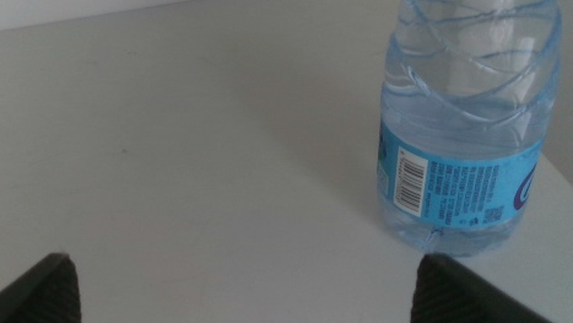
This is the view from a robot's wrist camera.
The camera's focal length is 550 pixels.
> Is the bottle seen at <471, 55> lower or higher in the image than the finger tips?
The bottle seen at <471, 55> is higher in the image.
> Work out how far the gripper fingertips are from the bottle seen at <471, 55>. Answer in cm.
Around 13.6 cm to the bottle seen at <471, 55>.
